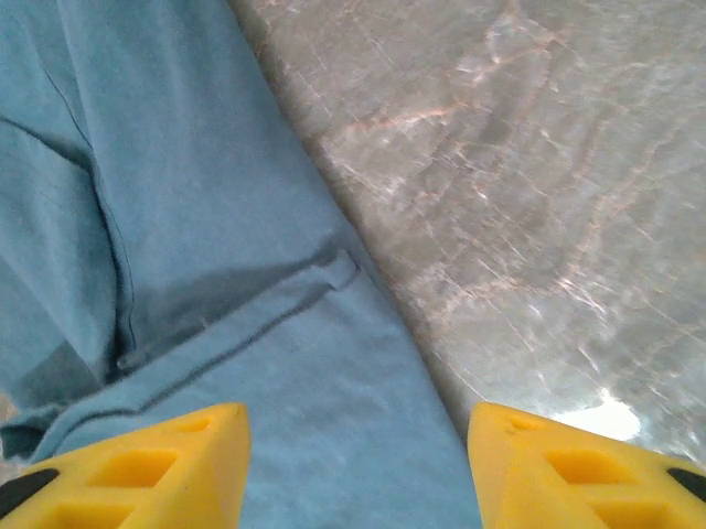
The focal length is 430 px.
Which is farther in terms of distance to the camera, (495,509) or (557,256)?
(557,256)

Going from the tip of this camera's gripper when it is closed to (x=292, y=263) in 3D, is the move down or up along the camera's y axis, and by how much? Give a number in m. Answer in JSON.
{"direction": "up", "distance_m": 0.034}

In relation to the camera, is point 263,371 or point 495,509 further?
point 263,371

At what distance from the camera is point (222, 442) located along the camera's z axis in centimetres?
7.7

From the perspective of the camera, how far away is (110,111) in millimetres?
162

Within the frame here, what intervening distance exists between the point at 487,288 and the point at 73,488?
0.132 meters

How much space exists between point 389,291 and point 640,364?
9.1 cm

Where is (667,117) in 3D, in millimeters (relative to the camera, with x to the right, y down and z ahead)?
(94, -44, 130)

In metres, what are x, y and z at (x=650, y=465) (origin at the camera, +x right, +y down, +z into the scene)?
(0.044, 0.031, 0.064)

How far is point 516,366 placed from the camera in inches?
6.35

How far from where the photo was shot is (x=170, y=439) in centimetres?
7.3

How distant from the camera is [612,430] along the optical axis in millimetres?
158

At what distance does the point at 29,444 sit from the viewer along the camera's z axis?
0.723ft

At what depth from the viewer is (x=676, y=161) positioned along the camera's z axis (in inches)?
5.19

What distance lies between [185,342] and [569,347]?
14.2 cm

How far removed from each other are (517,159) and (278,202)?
8.5cm

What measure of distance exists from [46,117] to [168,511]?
0.191 metres

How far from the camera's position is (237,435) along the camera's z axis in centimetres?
8.5

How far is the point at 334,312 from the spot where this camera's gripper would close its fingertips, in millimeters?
68

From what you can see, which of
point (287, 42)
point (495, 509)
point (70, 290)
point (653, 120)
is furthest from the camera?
point (70, 290)

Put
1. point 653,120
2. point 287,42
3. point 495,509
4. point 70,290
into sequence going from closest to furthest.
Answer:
1. point 495,509
2. point 653,120
3. point 287,42
4. point 70,290

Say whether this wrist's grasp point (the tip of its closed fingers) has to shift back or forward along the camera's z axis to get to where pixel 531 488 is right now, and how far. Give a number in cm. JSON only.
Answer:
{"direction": "back", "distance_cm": 3.1}

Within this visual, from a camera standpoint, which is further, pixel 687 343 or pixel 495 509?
pixel 687 343

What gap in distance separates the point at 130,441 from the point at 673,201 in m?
0.159

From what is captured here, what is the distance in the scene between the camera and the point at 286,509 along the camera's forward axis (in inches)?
7.57

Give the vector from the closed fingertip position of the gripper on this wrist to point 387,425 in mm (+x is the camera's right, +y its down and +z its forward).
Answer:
(12, 32, 82)

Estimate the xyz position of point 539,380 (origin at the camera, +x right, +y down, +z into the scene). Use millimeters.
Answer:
(68, 45, 160)
